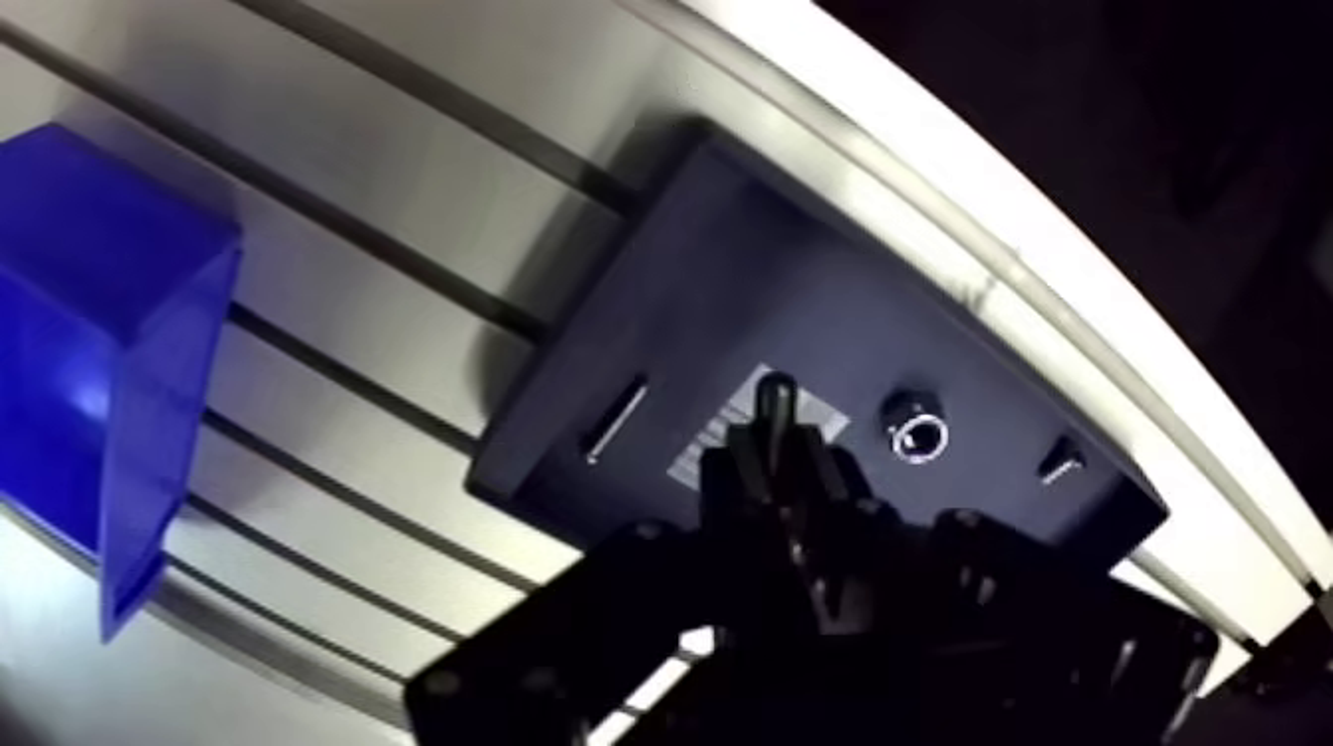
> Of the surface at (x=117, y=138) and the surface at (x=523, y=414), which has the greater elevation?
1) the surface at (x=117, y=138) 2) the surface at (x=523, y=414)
2
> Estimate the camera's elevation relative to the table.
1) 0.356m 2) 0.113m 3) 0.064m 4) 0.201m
4
